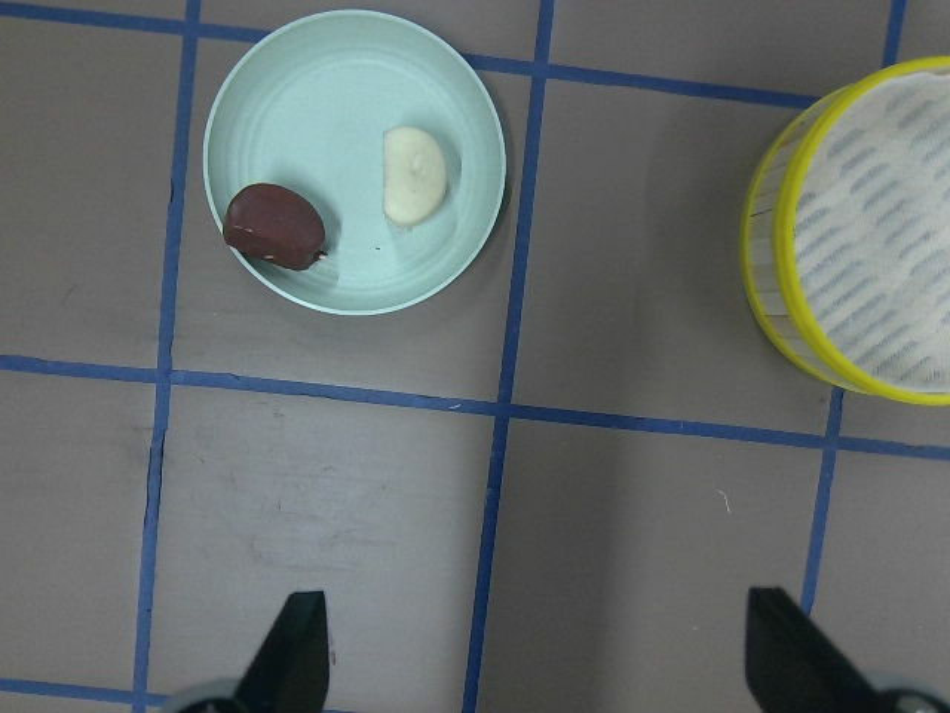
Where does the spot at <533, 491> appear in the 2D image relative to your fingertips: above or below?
Above
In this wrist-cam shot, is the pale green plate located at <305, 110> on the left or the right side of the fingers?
Left
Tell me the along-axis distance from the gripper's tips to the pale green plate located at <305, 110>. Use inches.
Approximately 13.1 in
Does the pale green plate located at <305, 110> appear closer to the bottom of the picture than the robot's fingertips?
No
